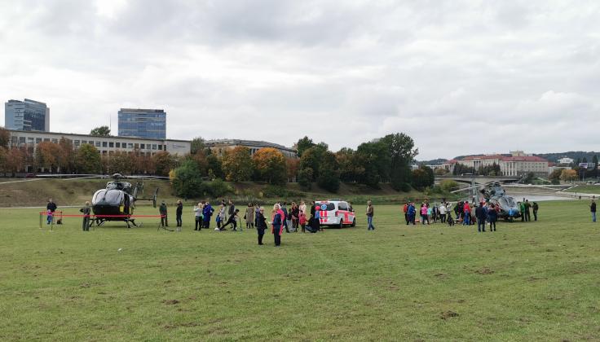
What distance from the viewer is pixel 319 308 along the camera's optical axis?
1070 cm

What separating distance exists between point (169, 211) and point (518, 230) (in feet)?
131

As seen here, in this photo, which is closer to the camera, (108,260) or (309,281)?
(309,281)

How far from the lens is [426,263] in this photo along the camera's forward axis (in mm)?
16453

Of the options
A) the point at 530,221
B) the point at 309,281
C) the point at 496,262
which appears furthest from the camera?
the point at 530,221

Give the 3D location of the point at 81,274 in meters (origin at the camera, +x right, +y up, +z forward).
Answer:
(-6.19, -2.93, 14.62)

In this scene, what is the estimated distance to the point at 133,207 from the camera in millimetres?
35031

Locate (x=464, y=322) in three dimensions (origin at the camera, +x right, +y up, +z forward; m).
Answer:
(3.08, -2.85, 9.66)

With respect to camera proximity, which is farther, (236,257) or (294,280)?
(236,257)

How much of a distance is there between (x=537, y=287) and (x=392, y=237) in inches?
513

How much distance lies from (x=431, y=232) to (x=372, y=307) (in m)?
18.6

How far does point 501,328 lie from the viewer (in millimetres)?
9305

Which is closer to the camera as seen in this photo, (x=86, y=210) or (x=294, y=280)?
(x=294, y=280)

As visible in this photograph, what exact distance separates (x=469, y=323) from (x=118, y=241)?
18009 millimetres

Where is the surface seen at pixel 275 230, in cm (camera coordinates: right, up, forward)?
(-105, -254, 2181)

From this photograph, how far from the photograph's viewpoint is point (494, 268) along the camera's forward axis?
15.4 metres

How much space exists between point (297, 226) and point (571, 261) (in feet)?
53.3

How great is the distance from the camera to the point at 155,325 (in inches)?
374

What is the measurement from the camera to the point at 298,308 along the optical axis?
35.1 ft

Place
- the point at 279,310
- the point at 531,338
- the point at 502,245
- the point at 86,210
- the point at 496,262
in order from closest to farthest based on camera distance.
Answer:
the point at 531,338 → the point at 279,310 → the point at 496,262 → the point at 502,245 → the point at 86,210

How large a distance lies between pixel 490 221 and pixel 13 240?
960 inches

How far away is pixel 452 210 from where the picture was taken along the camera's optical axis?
189ft

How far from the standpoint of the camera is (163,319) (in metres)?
9.85
